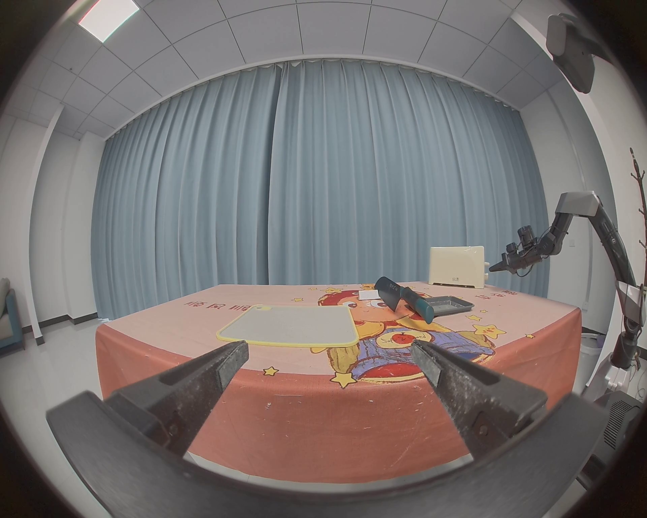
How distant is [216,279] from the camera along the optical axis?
124.4 cm

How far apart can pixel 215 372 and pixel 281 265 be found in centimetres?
118.8

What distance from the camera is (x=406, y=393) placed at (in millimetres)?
152

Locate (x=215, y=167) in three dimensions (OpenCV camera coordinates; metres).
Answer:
(-0.894, -0.753, 1.202)

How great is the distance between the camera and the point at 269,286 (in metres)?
0.710

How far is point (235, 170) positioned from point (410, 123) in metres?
1.514

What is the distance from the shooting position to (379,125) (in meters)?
1.169

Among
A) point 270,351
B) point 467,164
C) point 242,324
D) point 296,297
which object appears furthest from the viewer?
point 467,164

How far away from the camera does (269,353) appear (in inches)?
8.93

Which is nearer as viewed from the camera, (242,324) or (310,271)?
(242,324)

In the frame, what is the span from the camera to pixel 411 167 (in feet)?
3.855

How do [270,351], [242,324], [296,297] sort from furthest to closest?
1. [296,297]
2. [242,324]
3. [270,351]

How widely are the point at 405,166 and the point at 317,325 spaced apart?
135.7 cm

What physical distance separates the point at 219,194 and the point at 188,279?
77.1 centimetres

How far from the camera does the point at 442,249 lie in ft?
1.999

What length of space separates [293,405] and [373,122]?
65.64 inches

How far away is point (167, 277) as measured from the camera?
1.269m

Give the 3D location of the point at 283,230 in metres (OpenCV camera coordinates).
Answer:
(-0.286, -0.195, 1.226)

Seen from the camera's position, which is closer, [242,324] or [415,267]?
[242,324]

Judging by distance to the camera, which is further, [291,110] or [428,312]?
[291,110]

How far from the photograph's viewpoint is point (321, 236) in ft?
4.020

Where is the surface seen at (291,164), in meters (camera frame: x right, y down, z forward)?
(-0.236, -0.704, 1.205)

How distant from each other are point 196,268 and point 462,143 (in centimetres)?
256.8
